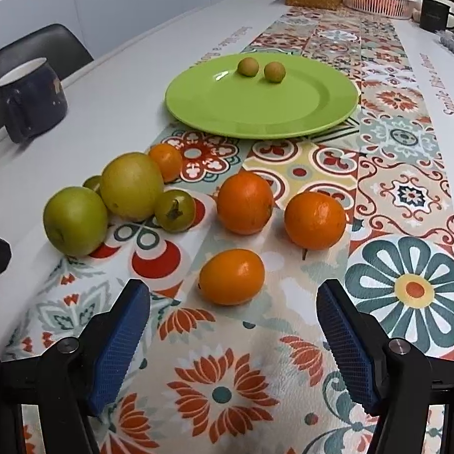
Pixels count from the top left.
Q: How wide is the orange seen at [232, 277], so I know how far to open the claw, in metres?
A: About 0.037 m
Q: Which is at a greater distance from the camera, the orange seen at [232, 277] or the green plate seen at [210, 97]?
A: The green plate
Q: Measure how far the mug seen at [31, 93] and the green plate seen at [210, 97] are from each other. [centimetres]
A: About 22.5 cm
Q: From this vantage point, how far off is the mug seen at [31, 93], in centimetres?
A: About 30.5 cm
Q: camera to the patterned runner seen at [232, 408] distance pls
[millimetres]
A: About 136 mm
